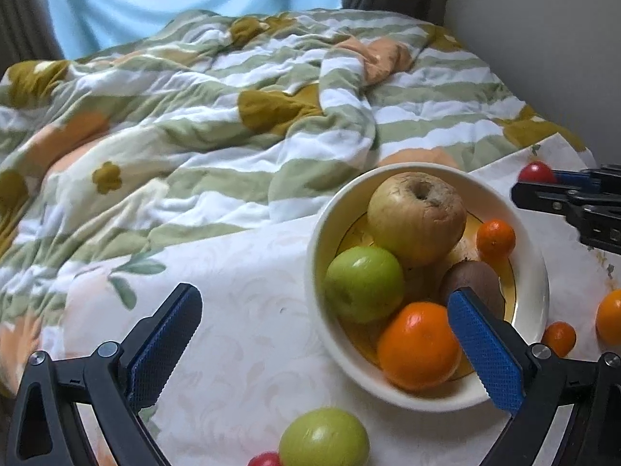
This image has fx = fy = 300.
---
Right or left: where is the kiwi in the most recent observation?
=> Right
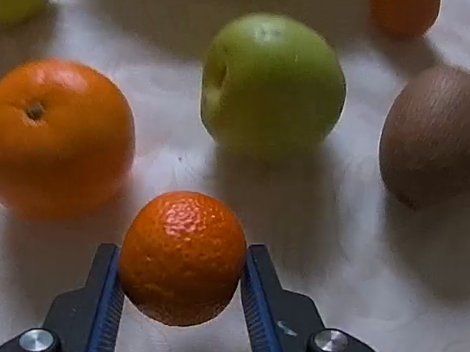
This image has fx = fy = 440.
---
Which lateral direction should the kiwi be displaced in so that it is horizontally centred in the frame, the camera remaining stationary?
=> Left
